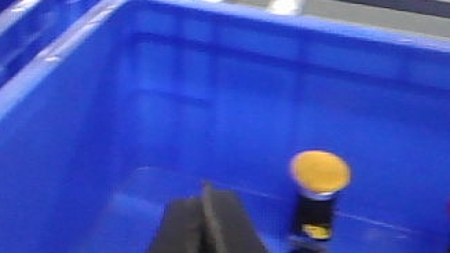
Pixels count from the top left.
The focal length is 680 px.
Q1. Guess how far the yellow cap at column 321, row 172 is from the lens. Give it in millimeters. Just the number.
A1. 460

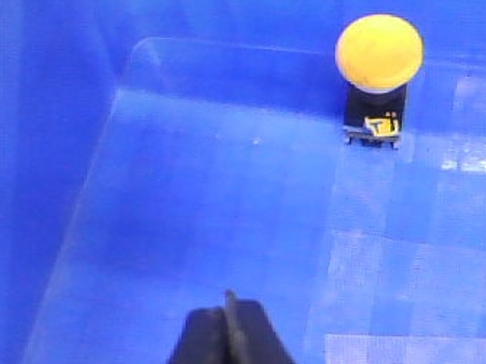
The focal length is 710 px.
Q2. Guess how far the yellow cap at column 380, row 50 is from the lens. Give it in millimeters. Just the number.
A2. 324

